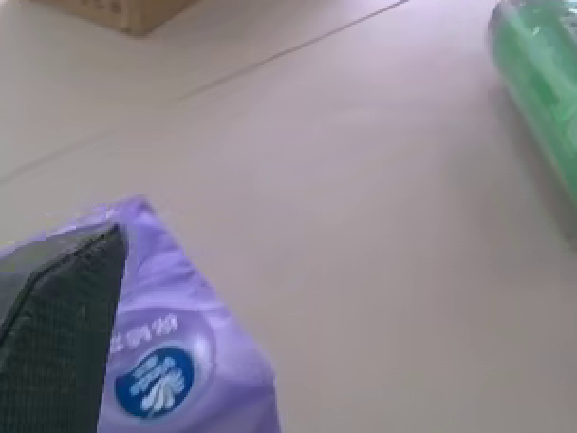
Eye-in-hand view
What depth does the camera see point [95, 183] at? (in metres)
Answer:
About 0.350 m.
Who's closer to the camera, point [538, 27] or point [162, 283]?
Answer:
Point [162, 283].
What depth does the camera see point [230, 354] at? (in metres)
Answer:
About 0.184 m.
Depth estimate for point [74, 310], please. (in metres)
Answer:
About 0.083 m.
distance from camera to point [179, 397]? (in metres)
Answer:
About 0.177 m.
